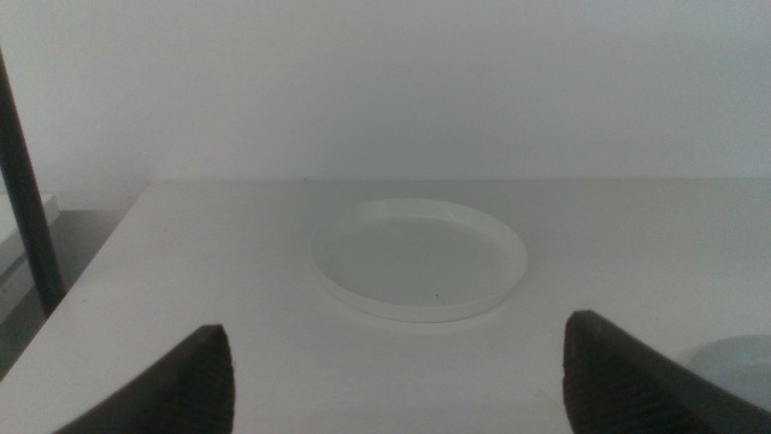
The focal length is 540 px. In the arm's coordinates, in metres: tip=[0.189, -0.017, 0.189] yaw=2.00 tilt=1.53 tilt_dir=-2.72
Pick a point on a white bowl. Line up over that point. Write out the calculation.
White bowl: pixel (419, 258)
Spot straight below the gripper: below the picture
Gap right in the picture ≈ 0.035 m
Gap up in the picture ≈ 0.329 m
Picture right, in the arm's axes = (cos(yaw), sin(yaw)) = (cos(2.00), sin(2.00)) = (-0.416, 0.909)
Picture up, in the arm's axes = (-sin(yaw), cos(yaw)) = (-0.909, -0.416)
Move = gap right * picture right + gap up * picture up = 0.035 * (-0.416, 0.909) + 0.329 * (-0.909, -0.416) = (-0.314, -0.105) m
Goal = tip + move = (0.189, -0.017) + (-0.314, -0.105) = (-0.125, -0.122) m
Distance to move = sqrt((-0.314)^2 + (-0.105)^2) = 0.331 m
Already lined up (within 0.02 m)? 0.331 >= 0.02, so no
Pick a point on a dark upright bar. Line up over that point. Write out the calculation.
Dark upright bar: pixel (25, 206)
Spot straight below the gripper: below the picture
Gap right in the picture ≈ -0.261 m
Gap up in the picture ≈ 0.276 m
Picture right, in the arm's axes = (cos(yaw), sin(yaw)) = (cos(2.00), sin(2.00)) = (-0.416, 0.909)
Picture up, in the arm's axes = (-sin(yaw), cos(yaw)) = (-0.909, -0.416)
Move = gap right * picture right + gap up * picture up = -0.261 * (-0.416, 0.909) + 0.276 * (-0.909, -0.416) = (-0.142, -0.352) m
Goal = tip + move = (0.189, -0.017) + (-0.142, -0.352) = (0.047, -0.369) m
Distance to move = sqrt((-0.142)^2 + (-0.352)^2) = 0.380 m
Already lined up (within 0.02 m)? 0.380 >= 0.02, so no
